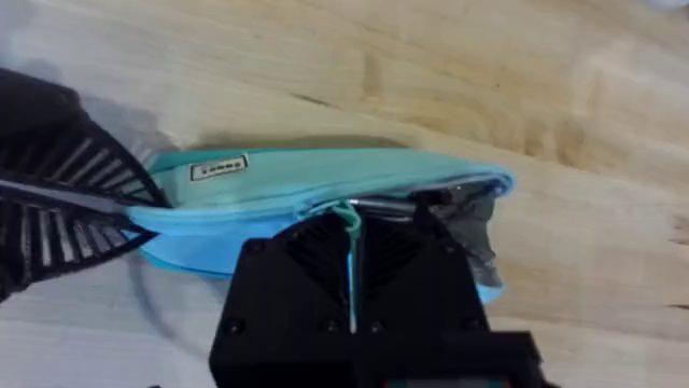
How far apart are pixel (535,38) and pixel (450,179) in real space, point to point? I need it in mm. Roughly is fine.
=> 212
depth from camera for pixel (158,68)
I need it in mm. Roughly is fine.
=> 261
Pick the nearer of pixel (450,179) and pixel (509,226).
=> pixel (450,179)
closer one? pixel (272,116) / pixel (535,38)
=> pixel (272,116)
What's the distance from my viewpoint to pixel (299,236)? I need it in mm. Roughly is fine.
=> 174
